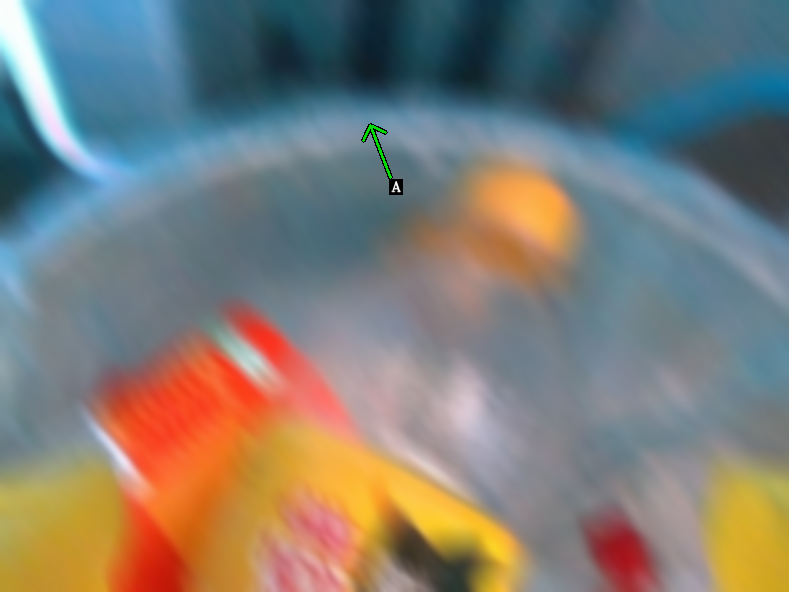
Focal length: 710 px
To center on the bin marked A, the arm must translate left.
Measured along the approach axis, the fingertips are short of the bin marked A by 14 centimeters.
